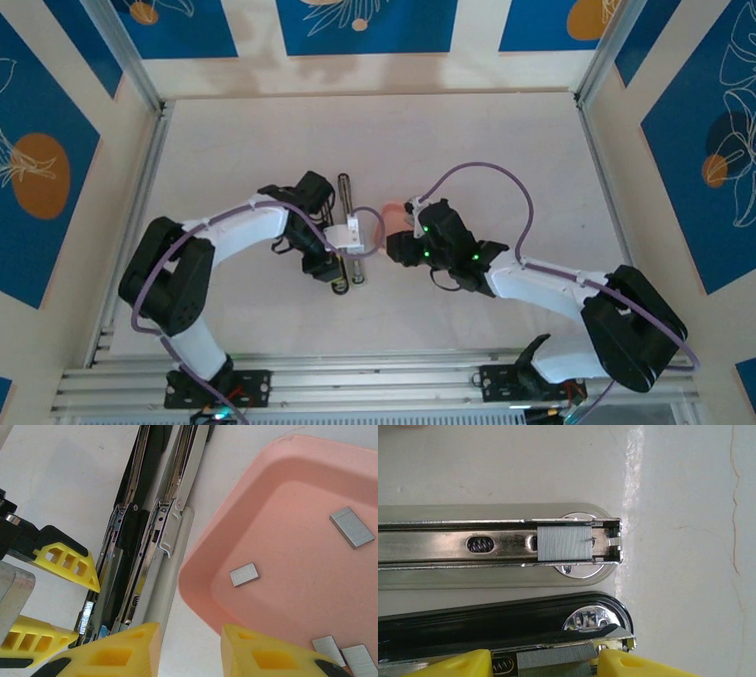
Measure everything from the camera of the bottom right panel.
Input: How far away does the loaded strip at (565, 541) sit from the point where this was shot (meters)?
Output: approximately 0.10 meters
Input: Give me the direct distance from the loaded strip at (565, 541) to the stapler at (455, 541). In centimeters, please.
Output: approximately 4 centimeters
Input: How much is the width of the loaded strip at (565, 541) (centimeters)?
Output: approximately 1 centimeter
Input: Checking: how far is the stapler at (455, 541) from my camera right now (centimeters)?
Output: approximately 9 centimeters
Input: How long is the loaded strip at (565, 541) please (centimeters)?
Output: approximately 2 centimeters
